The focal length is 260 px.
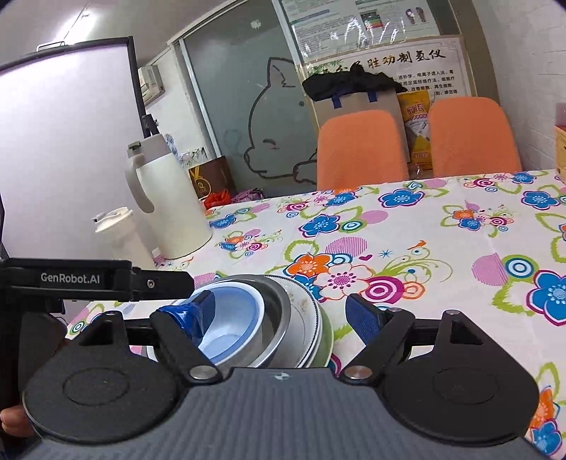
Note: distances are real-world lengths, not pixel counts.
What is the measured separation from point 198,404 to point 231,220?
0.610 meters

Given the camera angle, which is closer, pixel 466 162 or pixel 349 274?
pixel 349 274

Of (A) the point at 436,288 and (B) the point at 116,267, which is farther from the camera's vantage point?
(A) the point at 436,288

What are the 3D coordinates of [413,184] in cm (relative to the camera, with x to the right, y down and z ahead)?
(27.3, -10.0, 50.3)

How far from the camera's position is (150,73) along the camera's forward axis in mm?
1642

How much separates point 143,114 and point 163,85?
1429 mm

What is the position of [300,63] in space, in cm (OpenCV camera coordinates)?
(9.5, -95.4, 127.9)

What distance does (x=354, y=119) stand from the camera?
0.927 meters

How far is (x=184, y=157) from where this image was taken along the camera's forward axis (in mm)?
2031

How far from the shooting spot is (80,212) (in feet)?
1.799

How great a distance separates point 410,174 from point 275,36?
1.110 m

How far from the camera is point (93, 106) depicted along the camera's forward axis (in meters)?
0.540

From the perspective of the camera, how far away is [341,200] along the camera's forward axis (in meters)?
0.545

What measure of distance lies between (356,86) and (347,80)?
0.210 feet

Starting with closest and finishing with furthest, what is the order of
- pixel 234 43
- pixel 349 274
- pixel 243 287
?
pixel 243 287
pixel 349 274
pixel 234 43

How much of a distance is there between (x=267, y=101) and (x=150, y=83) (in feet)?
3.337

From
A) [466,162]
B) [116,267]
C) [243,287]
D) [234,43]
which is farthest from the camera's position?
[234,43]

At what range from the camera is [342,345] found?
0.733ft

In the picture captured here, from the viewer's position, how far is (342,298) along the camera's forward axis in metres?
0.284

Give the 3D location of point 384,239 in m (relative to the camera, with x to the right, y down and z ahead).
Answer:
(0.146, 0.011, 0.363)

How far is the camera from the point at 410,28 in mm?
927

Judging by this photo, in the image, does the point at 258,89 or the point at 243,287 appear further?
the point at 258,89

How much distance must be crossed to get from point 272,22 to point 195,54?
0.646 meters
